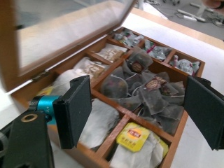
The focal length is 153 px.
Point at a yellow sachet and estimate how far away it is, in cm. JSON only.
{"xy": [133, 136], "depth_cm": 16.6}
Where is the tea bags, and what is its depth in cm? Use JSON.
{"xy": [144, 92], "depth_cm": 20.7}
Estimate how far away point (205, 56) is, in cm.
41.6
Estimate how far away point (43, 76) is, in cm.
20.7
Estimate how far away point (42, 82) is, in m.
0.207
